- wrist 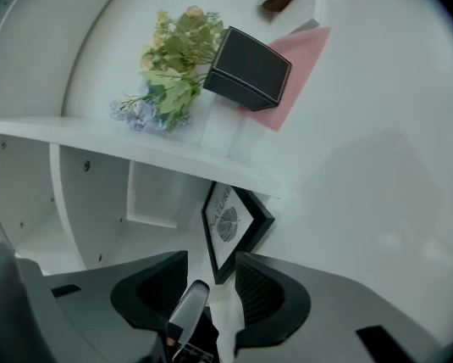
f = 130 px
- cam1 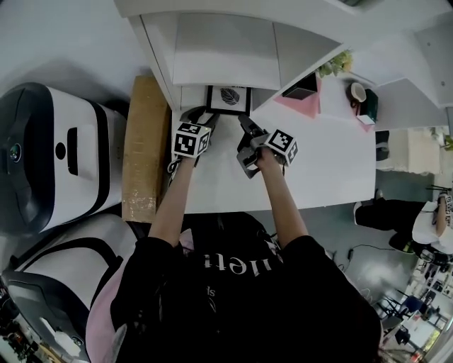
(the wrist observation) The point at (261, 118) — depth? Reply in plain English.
0.234 m from the camera.

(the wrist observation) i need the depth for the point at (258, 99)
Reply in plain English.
Close to 0.199 m.

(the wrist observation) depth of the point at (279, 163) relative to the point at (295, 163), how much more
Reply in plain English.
It's 0.026 m deeper.

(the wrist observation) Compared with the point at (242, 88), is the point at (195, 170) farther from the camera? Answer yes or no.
No.

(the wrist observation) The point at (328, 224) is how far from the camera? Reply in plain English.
It's 0.098 m away.

